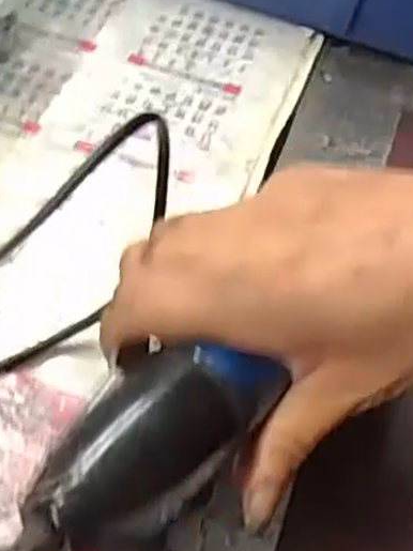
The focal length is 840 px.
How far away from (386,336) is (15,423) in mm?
144

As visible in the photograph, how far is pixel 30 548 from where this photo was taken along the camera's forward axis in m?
0.21

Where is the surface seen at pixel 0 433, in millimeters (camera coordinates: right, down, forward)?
(-78, 61, 311)

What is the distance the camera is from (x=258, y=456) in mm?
265

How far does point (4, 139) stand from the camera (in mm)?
406

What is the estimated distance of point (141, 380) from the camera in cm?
25.8

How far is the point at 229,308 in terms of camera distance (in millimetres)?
249

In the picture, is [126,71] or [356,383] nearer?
[356,383]

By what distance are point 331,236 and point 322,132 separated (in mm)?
193

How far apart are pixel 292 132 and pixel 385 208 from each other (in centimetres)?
17.7

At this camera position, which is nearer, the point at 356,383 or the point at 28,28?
the point at 356,383

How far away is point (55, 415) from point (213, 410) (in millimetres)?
93

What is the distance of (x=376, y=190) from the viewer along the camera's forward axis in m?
0.28

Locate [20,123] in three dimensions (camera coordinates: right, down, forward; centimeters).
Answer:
(-9.2, -7.5, 41.3)

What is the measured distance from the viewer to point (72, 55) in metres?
0.45

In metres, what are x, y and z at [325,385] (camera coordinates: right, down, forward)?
(0.036, 0.034, 0.266)

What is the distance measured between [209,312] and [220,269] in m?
0.01

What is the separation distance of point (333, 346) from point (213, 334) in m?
0.04

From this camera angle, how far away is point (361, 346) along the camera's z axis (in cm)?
25.8

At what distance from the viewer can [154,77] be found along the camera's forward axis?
45.1 centimetres
